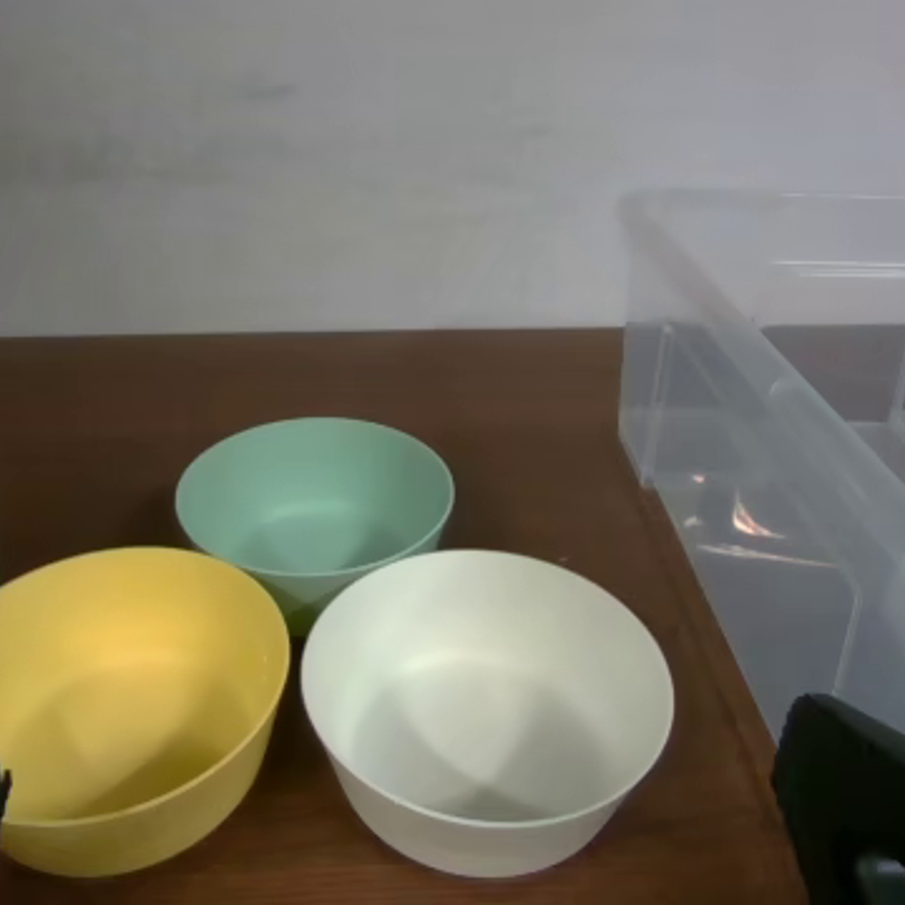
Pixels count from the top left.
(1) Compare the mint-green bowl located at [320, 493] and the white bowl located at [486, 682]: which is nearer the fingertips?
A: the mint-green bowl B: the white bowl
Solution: B
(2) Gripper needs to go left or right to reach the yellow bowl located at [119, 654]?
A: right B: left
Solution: B
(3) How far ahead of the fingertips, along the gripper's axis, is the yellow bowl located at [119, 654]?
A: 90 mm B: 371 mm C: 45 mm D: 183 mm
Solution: D
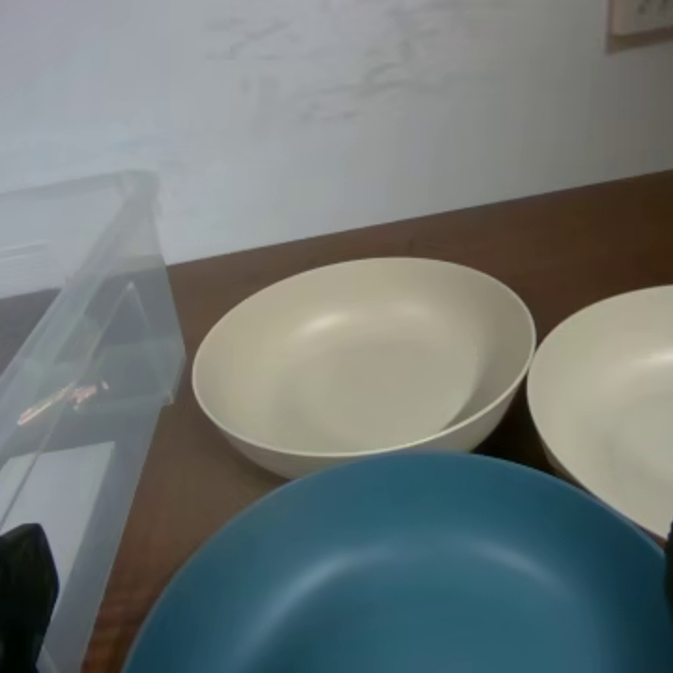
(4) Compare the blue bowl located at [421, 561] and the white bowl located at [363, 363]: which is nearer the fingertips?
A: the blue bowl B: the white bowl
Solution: A
